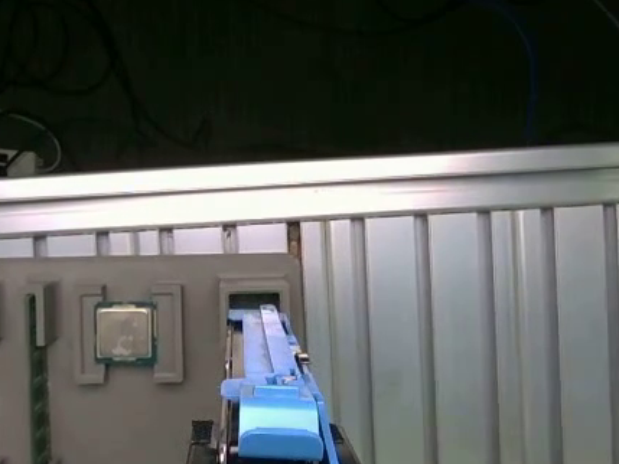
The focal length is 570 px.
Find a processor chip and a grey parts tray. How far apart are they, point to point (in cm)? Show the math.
Processor chip: at (124, 333), depth ~ 33.9 cm
Grey parts tray: at (153, 450), depth ~ 35.3 cm
Difference in the image plane ~ 7.7 cm
Depth difference = 35.3 - 33.9 = 1.4 cm
Distance = sqrt(difference in the image plane**2 + depth difference**2) = sqrt(7.7**2 + 1.4**2) = 7.8 cm
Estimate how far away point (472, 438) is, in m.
0.361
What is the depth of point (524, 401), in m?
0.360
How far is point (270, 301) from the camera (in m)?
0.327
